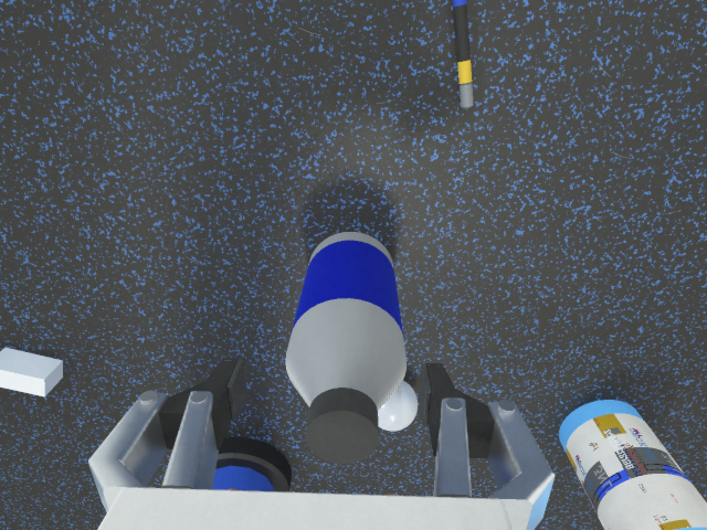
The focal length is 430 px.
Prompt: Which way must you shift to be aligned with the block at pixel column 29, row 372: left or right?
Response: left

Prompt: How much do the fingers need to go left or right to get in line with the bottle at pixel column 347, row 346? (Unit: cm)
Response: right: 0.4 cm

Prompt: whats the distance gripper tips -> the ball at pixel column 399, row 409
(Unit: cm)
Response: 18.5 cm

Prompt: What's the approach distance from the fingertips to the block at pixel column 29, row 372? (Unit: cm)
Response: 13.9 cm

